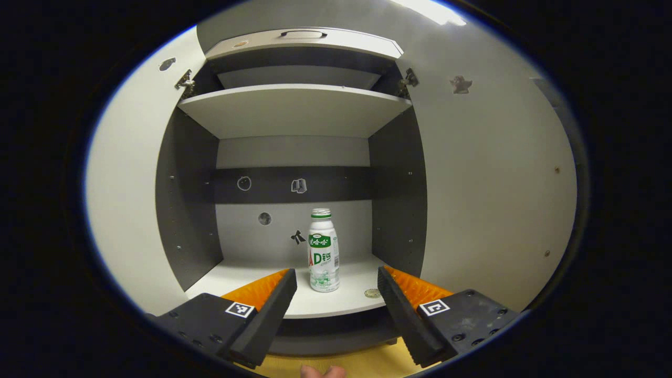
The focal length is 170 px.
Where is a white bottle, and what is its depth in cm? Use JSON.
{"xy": [323, 240], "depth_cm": 29.8}
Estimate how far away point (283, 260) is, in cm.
47.5
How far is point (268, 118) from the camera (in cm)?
36.4
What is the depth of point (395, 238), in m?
0.399
